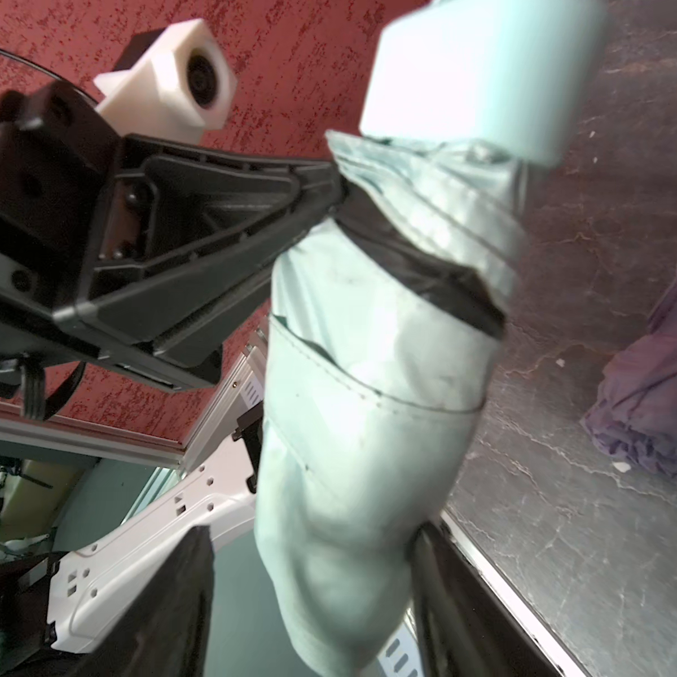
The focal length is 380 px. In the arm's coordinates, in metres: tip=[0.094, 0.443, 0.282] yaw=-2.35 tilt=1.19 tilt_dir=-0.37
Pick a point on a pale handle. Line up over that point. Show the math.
Pale handle: at (474, 63)
Spot straight below the gripper: (587, 572)
Gap right in the image ~ 0.073 m, after correcting for the viewing angle (in raw pixels, the point is left of the landing spot)
Gap up in the image ~ 0.065 m
Image right, in the arm's axes = (cos(yaw), sin(yaw)) = (cos(-2.35), sin(-2.35)) = (-0.703, -0.711)
Image up, in the arm's axes = (-sin(yaw), cos(yaw)) = (0.711, -0.703)
Move = gap right * image right + gap up * image up = 0.073 * (-0.703, -0.711) + 0.065 * (0.711, -0.703) = (-0.005, -0.098) m
Goal = tip + move = (0.094, 0.443) + (-0.005, -0.098) = (0.089, 0.345) m
Distance to move = sqrt((-0.005)**2 + (-0.098)**2) = 0.098 m
Lined up before the move (within 0.02 m)? 0.098 >= 0.02, so no
